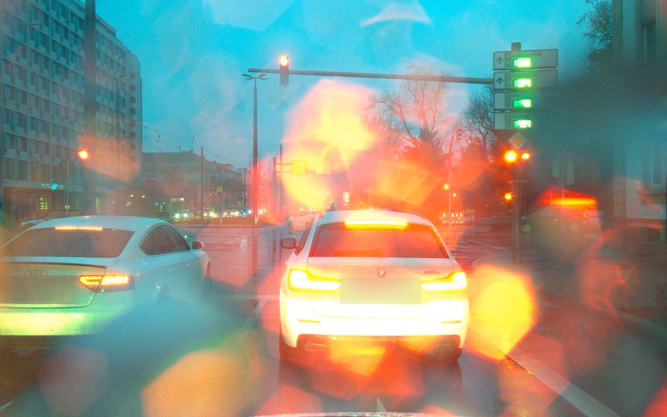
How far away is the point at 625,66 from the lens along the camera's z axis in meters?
15.4

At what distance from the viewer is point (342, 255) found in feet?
15.8

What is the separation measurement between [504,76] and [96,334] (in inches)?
557

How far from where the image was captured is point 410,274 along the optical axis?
487cm

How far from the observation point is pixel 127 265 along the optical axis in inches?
207

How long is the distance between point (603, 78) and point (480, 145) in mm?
3715

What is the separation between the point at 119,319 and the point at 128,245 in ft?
2.62

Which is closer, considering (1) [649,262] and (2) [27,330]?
(2) [27,330]

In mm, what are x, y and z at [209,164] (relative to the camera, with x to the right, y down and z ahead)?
(-10172, -2996, 43952)

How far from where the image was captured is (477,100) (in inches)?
651

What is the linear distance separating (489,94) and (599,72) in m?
2.99

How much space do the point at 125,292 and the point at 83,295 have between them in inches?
13.9

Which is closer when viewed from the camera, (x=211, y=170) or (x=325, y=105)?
(x=211, y=170)

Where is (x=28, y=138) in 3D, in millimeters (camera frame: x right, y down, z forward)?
(-39840, -8138, 71903)

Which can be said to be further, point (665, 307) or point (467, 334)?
point (665, 307)

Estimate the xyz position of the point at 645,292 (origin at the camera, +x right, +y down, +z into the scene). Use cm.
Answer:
(518, 141, 947)

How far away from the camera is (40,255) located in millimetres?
5049

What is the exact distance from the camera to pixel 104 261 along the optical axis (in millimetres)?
5165

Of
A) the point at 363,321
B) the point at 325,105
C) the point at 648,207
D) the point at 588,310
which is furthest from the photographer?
the point at 325,105

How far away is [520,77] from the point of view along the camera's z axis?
640 inches

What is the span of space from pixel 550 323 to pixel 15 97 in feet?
252

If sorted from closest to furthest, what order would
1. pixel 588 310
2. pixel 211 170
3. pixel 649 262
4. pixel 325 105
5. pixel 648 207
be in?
pixel 588 310, pixel 649 262, pixel 648 207, pixel 211 170, pixel 325 105

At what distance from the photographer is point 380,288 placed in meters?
4.85
